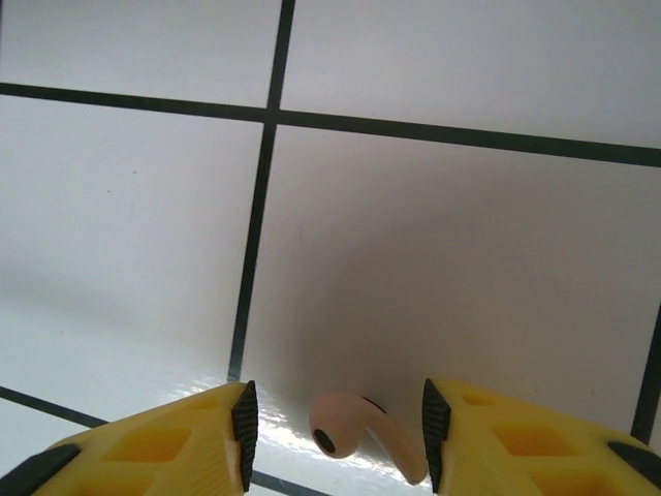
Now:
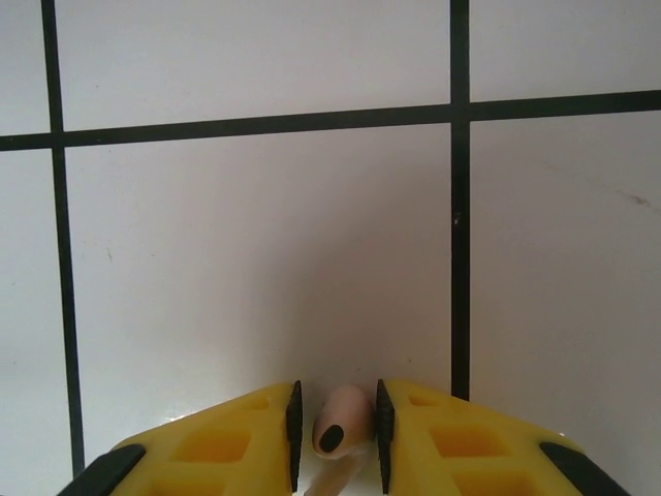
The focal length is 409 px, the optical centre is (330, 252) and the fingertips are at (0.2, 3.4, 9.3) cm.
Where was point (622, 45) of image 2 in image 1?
out of view
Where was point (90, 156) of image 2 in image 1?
[301, 137]
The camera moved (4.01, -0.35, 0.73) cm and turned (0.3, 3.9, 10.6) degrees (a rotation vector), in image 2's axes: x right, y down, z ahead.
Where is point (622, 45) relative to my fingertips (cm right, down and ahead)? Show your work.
In image 1: out of view, so can't triangulate
Depth by eye ~ 8.1 cm
Right of the camera = (x - centre x) * depth / focal length = (622 - 330) * 8.1 / 409 = 5.8 cm
Down from the camera = (y - centre y) * depth / focal length = (45 - 252) * 8.1 / 409 = -4.1 cm
Offset = (right, down, depth) - fingertips = (5.8, -4.1, 8.1) - (0.2, 3.4, 9.3) = (5.6, -7.5, -1.2) cm
If I closed now, would that point be between the fingertips? no
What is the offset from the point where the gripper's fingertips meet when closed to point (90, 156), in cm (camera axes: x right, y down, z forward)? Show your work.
In image 1: (301, 137)
Lens distortion: small
Corrected for the turn = (301, 137) rotated by (-0.3, -3.9, -10.6) degrees = (252, 148)
Parallax in x = 252 - 90 = 162 px
Pixels from centre = 252 - 330 = -78 px
Depth = (focal length * move right - pixels from centre * move ahead) / parallax = (409 * 4.01 - (-78) * 0.73) / 162 = (1640.09 - (-56.94)) / 162 = 1697.03 / 162 = 10.5 cm
Right of the camera = (x - centre x) * depth / focal length = (90 - 330) * 10.5 / 409 = -6.2 cm
Down from the camera = (y - centre y) * depth / focal length = (156 - 252) * 10.5 / 409 = -2.5 cm
Offset = (right, down, depth) - fingertips = (-6.2, -2.5, 10.5) - (0.2, 3.4, 9.3) = (-6.4, -5.9, 1.2) cm
If I closed now, would that point be between the fingertips? no
